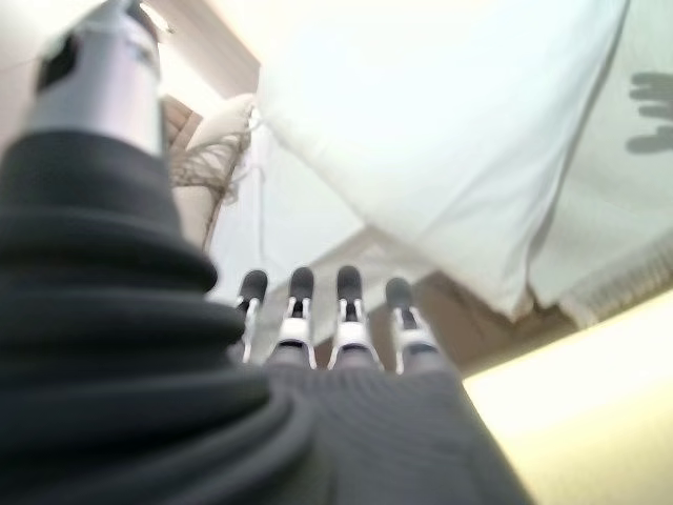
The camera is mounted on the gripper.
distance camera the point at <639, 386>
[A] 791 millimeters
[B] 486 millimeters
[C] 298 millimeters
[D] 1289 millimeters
[B]
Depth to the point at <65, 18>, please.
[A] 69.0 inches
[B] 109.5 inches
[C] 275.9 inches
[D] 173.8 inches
[A]
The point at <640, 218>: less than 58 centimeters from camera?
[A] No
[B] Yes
[B]
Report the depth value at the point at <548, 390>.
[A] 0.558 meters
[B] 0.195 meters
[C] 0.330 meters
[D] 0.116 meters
[A]
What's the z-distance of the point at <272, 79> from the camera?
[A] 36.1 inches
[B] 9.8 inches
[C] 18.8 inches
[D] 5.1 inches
[A]
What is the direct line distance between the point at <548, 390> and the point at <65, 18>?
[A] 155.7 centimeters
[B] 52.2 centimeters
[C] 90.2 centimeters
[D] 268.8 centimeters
[D]
